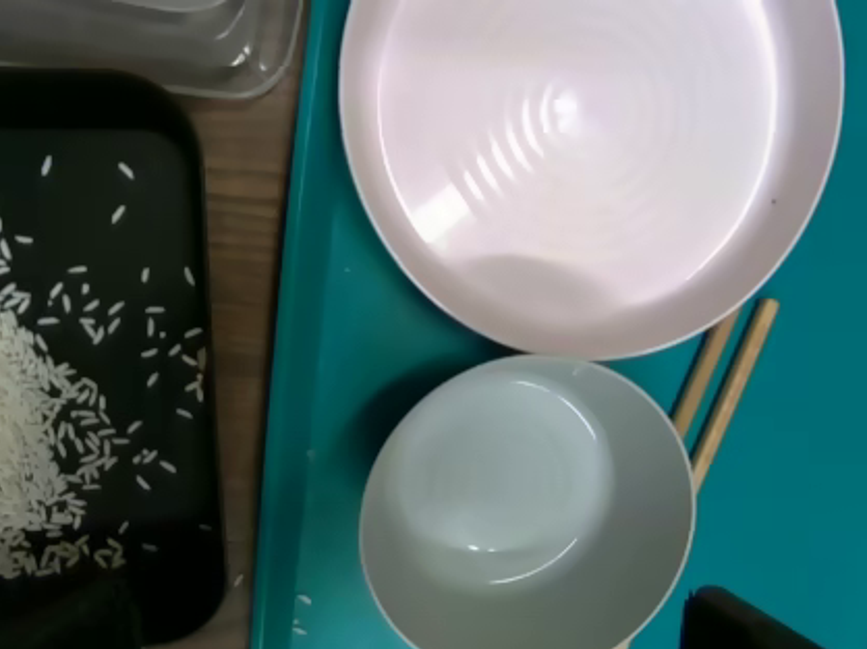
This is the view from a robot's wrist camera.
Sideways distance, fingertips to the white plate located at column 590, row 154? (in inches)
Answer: Right 2.7 in
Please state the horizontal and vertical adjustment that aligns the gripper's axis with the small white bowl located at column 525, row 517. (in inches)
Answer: Right 1.9 in and down 4.1 in
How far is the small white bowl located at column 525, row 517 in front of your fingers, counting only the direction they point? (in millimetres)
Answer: Approximately 153 mm
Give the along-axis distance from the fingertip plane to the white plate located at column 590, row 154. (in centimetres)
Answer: Approximately 19.6 cm
